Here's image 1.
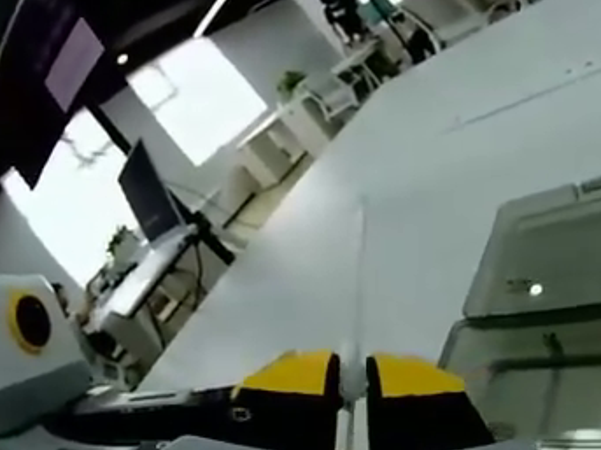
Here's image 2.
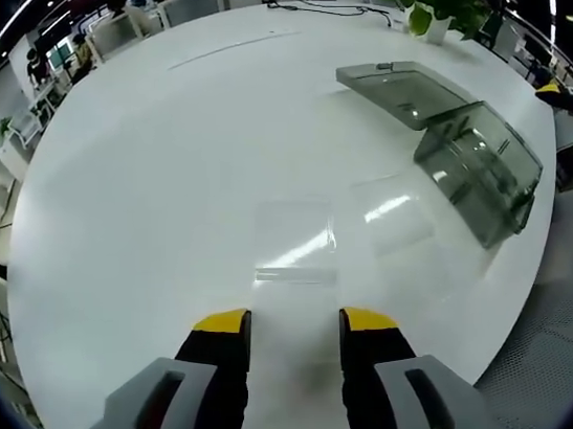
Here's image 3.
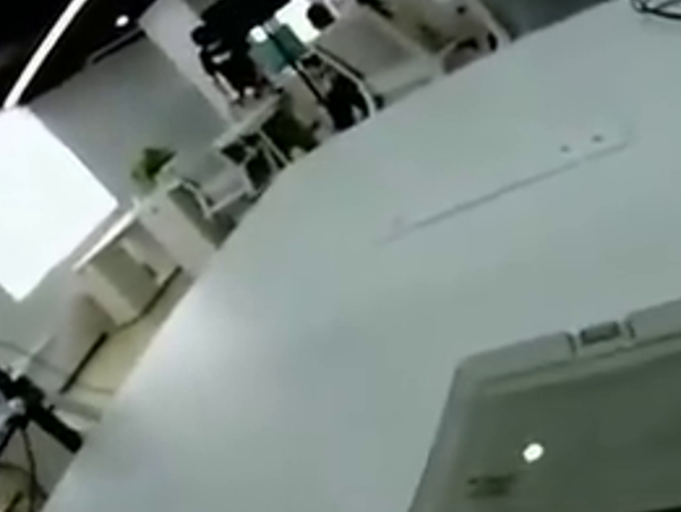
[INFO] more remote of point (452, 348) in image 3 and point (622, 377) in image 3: Point (452, 348) in image 3
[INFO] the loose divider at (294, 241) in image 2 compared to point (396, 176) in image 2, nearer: The loose divider at (294, 241) in image 2
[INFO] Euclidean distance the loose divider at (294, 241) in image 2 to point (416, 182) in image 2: 114 mm
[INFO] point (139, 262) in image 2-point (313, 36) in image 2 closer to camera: Point (139, 262) in image 2
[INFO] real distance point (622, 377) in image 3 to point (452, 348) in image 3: 151 mm
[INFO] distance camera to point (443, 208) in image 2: 149 mm
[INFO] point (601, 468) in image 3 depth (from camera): 189 mm
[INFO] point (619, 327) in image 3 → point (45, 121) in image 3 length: 5887 mm
